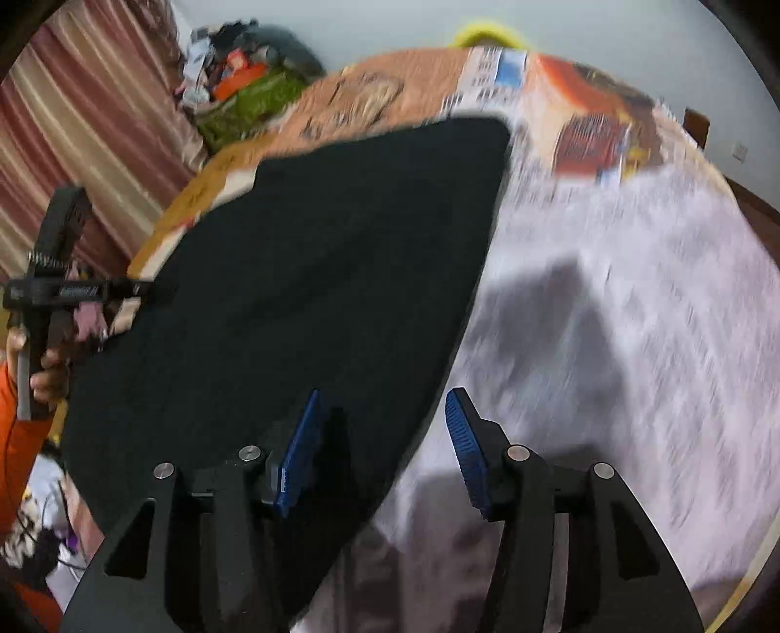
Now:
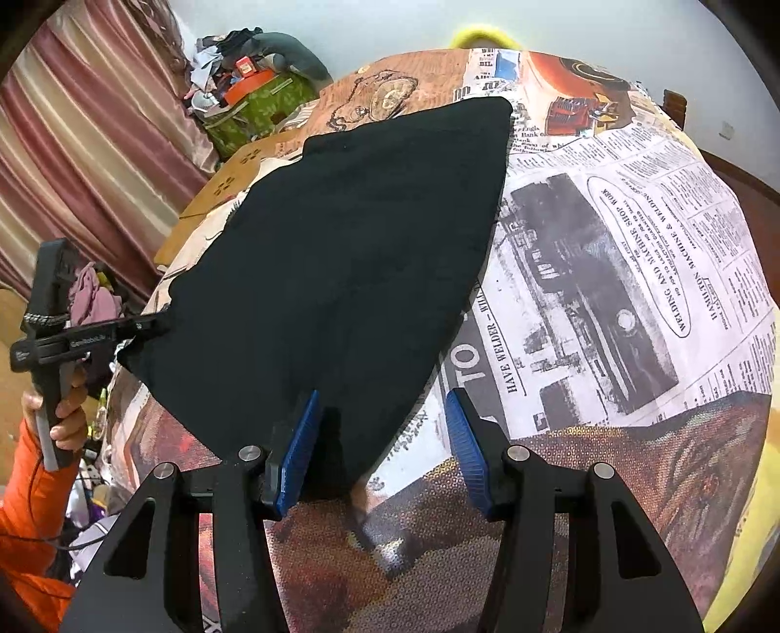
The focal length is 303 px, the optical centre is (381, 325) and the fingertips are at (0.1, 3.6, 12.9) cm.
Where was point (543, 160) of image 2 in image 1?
[545, 226]
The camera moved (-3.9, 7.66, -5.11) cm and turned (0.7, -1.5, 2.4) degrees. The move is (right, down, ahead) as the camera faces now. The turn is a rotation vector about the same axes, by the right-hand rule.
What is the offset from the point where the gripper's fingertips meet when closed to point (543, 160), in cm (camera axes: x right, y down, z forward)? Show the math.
Same point in image 1: (545, 226)
Lens distortion: too large to triangulate
Depth ≈ 20.3 cm
Right of the camera ≈ 13.9 cm
Down from the camera ≈ -14.1 cm
Offset = (right, down, depth) - fingertips = (13.9, -14.1, 20.3) - (0.1, 3.6, 12.9) = (13.8, -17.7, 7.4) cm
Between the fingers? no
